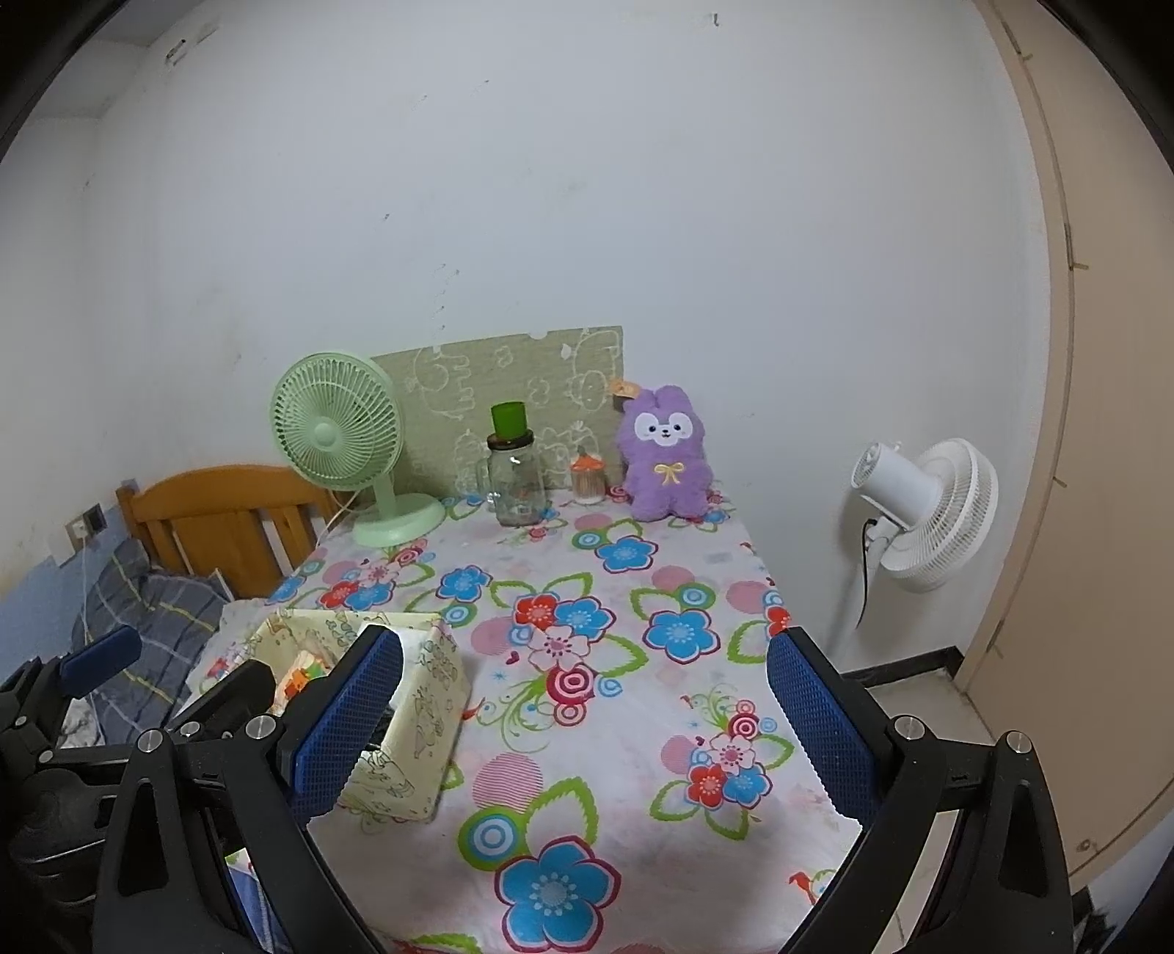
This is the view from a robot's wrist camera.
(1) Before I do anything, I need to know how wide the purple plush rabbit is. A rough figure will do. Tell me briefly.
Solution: Probably around 0.12 m.
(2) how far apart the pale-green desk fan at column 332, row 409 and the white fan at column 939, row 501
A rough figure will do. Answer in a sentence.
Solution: They're about 0.96 m apart.
